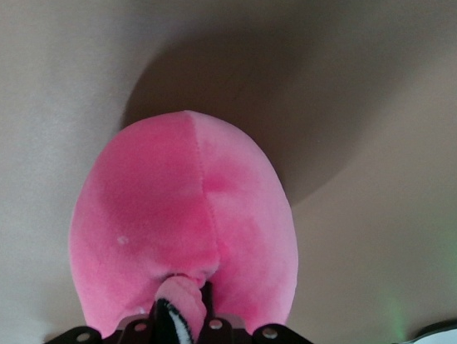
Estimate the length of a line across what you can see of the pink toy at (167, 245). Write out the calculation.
Actual size ≈ 12.8 cm
Endpoints: (79, 295), (280, 183)
Apparent size = √((280 − 79)² + (295 − 183)²) = 230 px
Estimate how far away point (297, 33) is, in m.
0.177
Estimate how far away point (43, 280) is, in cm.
39.3
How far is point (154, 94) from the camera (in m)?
0.206
